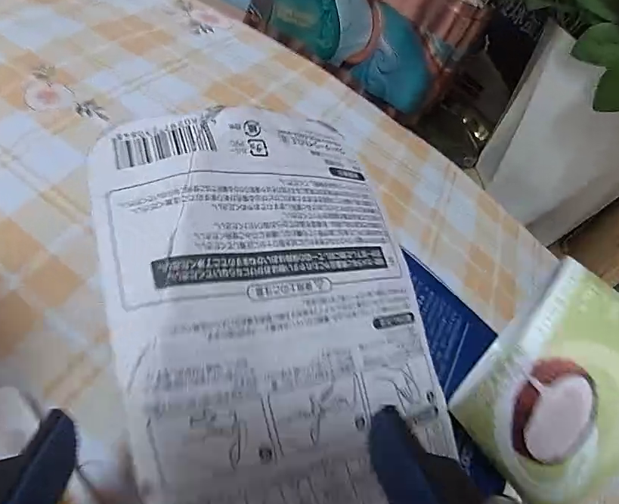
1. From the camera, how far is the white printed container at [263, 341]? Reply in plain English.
The camera sees the white printed container at [263, 341] at a depth of 0.124m.
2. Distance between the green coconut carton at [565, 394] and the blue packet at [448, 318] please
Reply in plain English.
The actual distance between the green coconut carton at [565, 394] and the blue packet at [448, 318] is close to 0.089m.
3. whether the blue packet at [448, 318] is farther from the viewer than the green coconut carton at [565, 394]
yes
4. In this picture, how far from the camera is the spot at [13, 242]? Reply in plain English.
In camera coordinates, the spot at [13, 242] has a depth of 0.167m.
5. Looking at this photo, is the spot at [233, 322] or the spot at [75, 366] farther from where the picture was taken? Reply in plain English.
Between the spot at [233, 322] and the spot at [75, 366], the one lying at greater depth is the spot at [75, 366].
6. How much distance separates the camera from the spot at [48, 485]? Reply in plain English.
Measured from the camera, the spot at [48, 485] is 0.076m away.
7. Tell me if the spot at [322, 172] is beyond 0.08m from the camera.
yes
